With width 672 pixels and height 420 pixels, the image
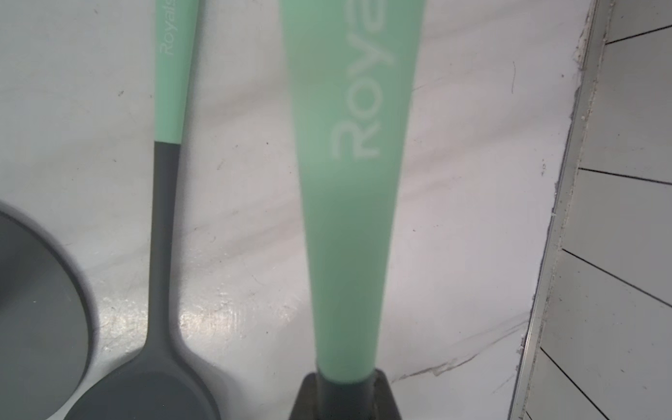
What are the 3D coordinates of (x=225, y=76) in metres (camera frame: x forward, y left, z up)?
(0.168, 0.057, 0.064)

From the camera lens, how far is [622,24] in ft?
0.675

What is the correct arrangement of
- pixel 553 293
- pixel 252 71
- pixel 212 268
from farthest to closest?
1. pixel 553 293
2. pixel 212 268
3. pixel 252 71

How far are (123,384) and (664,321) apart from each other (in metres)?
0.308

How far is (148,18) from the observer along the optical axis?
160 mm

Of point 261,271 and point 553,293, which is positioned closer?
point 261,271

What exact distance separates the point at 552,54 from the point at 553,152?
0.169 feet

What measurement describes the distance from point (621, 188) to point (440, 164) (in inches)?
4.90

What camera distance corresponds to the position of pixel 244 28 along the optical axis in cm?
16.3

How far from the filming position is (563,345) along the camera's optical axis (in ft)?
0.773

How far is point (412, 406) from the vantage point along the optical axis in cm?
21.9

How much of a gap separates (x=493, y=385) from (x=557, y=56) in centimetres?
19.8

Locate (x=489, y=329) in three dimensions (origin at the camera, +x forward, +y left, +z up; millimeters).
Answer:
(213, -101, -73)

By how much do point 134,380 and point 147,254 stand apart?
70mm

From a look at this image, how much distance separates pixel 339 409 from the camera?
6.5cm

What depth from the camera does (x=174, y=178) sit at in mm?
173

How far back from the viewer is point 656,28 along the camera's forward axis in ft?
0.605

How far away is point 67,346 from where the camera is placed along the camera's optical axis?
7.59 inches

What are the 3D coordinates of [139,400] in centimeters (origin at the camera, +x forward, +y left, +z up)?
(19.2, 11.3, -10.3)

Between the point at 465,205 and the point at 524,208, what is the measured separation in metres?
0.038

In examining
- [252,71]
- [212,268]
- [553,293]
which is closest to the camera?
[252,71]

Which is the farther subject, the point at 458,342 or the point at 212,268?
the point at 458,342
